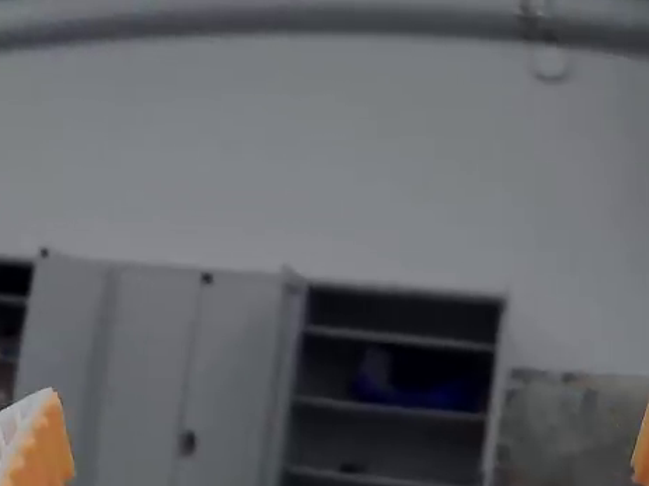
further back: the point at (489, 448) or the point at (620, 146) = point at (620, 146)
camera-to-point at (196, 362) distance (m) = 3.7
the point at (185, 320) to the point at (174, 235) straight line (m) = 0.7
